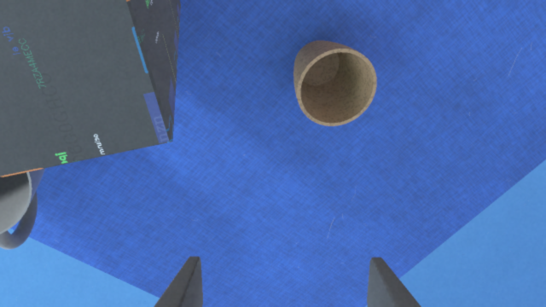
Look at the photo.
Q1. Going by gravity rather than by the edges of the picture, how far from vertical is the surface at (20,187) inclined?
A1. ~4 deg.

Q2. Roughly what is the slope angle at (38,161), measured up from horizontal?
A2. ~0 deg.

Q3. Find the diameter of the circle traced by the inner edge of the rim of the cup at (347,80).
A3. ~5.1 cm.

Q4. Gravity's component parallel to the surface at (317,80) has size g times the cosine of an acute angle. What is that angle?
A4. ~88 deg.

